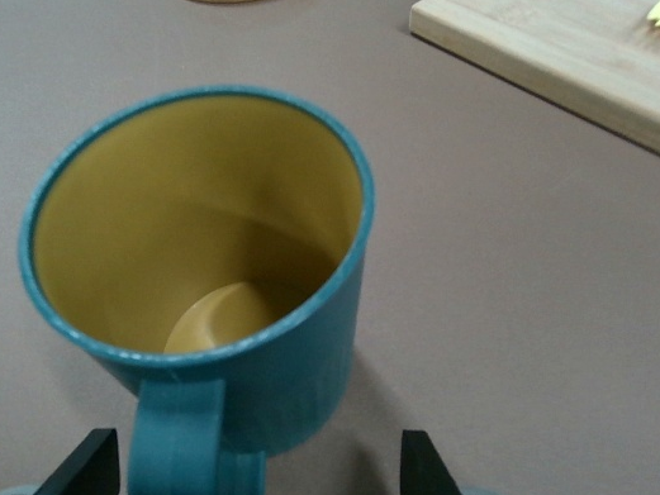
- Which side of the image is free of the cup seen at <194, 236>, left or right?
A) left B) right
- B) right
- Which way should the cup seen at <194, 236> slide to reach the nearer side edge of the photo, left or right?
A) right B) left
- B) left
